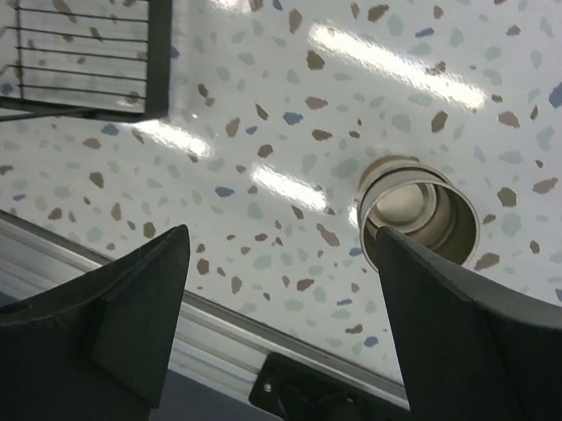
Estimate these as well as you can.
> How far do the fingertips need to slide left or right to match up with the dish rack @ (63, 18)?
220mm left.
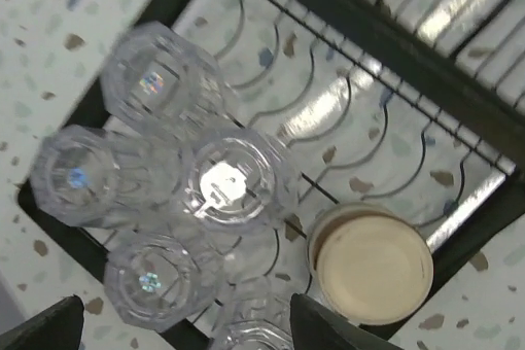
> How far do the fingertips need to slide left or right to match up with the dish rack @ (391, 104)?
157mm right.
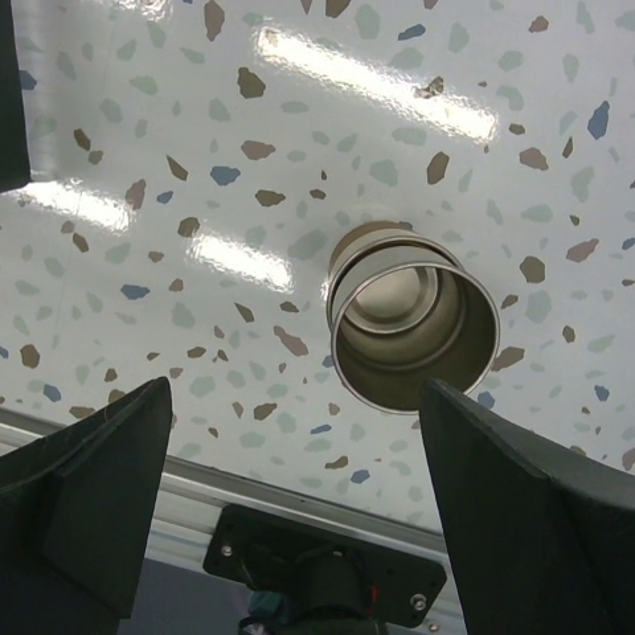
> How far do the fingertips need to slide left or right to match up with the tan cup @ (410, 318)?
69mm right.
